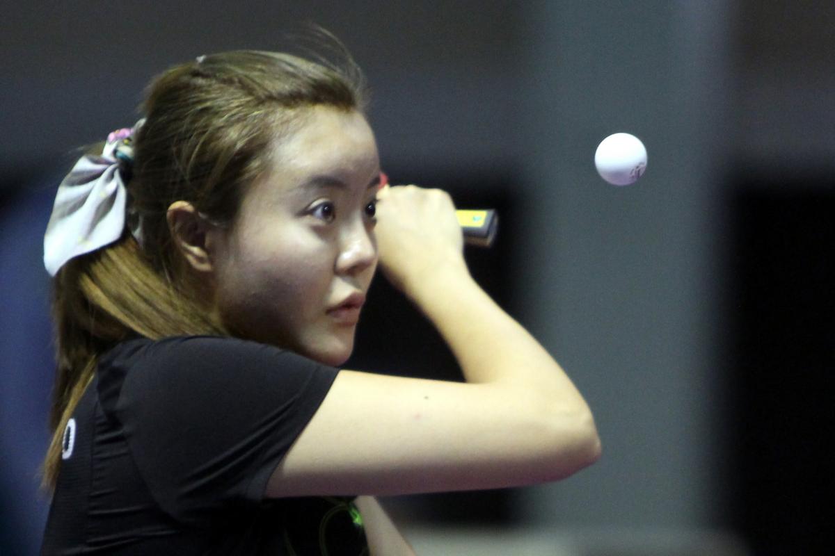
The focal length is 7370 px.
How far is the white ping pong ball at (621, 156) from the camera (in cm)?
478.8
